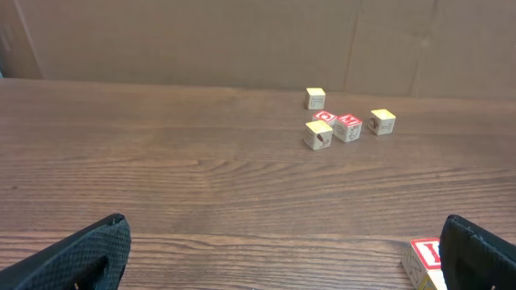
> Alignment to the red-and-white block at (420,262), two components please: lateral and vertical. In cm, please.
Slide 12.0 cm right and 14.1 cm down.
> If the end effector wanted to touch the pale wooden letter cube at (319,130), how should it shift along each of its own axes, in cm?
Measured from the fingertips in the tool frame, the pale wooden letter cube at (319,130) lies 5.5 cm right, 12.1 cm down and 30.9 cm forward.
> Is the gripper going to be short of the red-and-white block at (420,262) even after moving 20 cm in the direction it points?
no
